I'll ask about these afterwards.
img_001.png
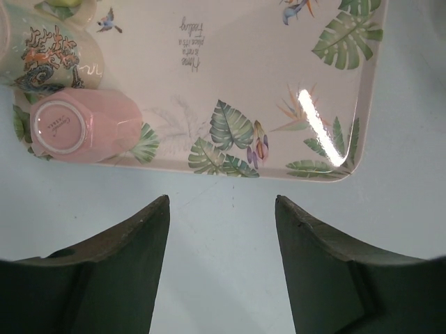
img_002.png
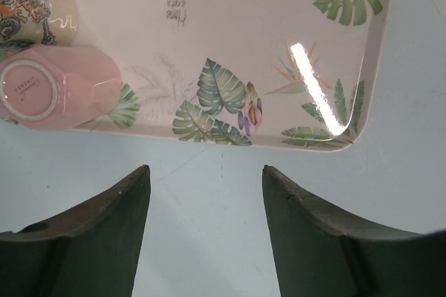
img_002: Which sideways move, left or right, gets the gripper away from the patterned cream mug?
right
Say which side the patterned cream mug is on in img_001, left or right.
left
